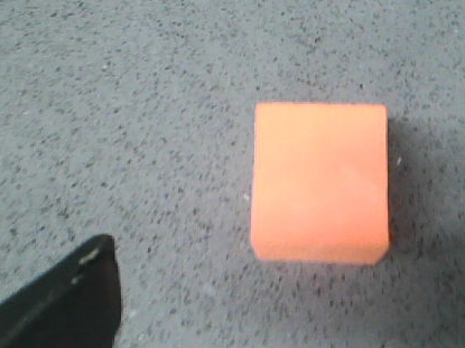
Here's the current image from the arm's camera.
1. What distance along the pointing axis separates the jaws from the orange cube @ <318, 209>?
10.5 cm
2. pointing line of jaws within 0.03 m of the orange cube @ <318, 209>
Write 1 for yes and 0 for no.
0
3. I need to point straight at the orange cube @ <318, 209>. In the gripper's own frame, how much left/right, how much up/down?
right: 0.6 cm, down: 4.5 cm
